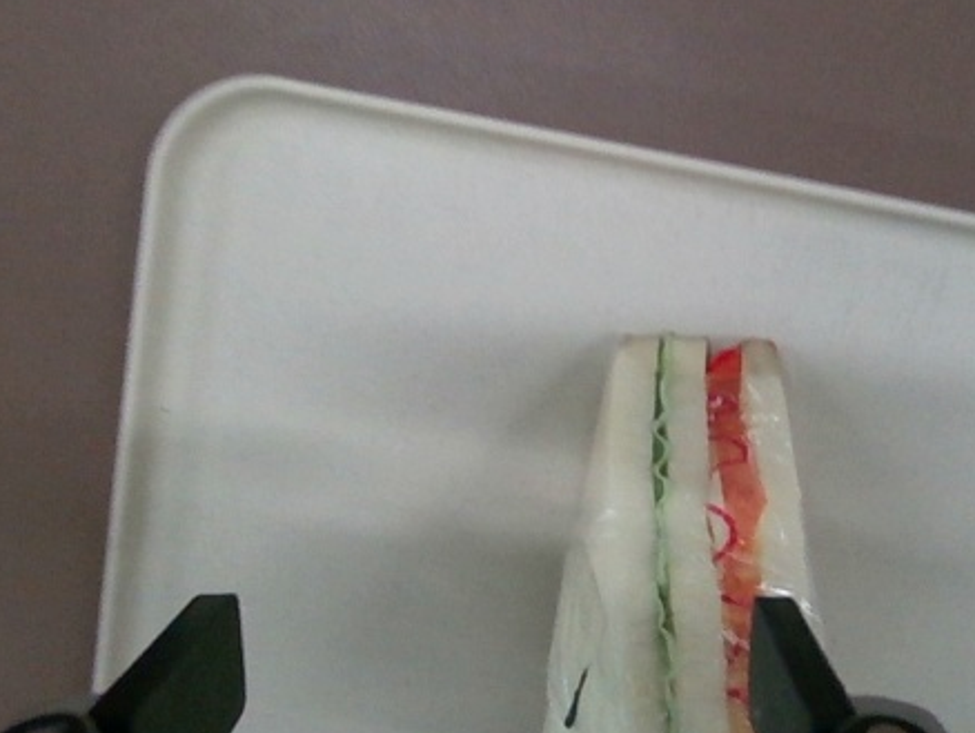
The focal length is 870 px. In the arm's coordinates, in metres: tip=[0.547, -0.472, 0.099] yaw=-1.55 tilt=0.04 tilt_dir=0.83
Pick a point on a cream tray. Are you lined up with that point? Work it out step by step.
Cream tray: at (361, 321)
Going straight down, the gripper lands at: (535, 458)
Error right in the image ≈ -0.052 m
Error up in the image ≈ 0.042 m
Image right, in the arm's axes = (cos(yaw), sin(yaw)) = (cos(-1.55), sin(-1.55)) = (0.021, -1.000)
Image up, in the arm's axes = (-sin(yaw), cos(yaw)) = (1.000, 0.021)
Move = error right * image right + error up * image up = -0.052 * (0.021, -1.000) + 0.042 * (1.000, 0.021) = (0.041, 0.053) m
Goal = tip + move = (0.547, -0.472) + (0.041, 0.053) = (0.588, -0.419) m
Distance to move = sqrt(0.041^2 + 0.053^2) = 0.067 m
Lined up (within 0.02 m)? 0.067 >= 0.02, so no
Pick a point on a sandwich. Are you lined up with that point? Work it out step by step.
Sandwich: at (666, 613)
Going straight down, the gripper lands at: (535, 458)
Error right in the image ≈ 0.035 m
Error up in the image ≈ -0.021 m
Image right, in the arm's axes = (cos(yaw), sin(yaw)) = (cos(-1.55), sin(-1.55)) = (0.021, -1.000)
Image up, in the arm's axes = (-sin(yaw), cos(yaw)) = (1.000, 0.021)
Move = error right * image right + error up * image up = 0.035 * (0.021, -1.000) + (-0.021) * (1.000, 0.021) = (-0.020, -0.035) m
Goal = tip + move = (0.547, -0.472) + (-0.020, -0.035) = (0.527, -0.507) m
Distance to move = sqrt((-0.020)^2 + (-0.035)^2) = 0.040 m
Lined up (within 0.02 m)? 0.040 >= 0.02, so no
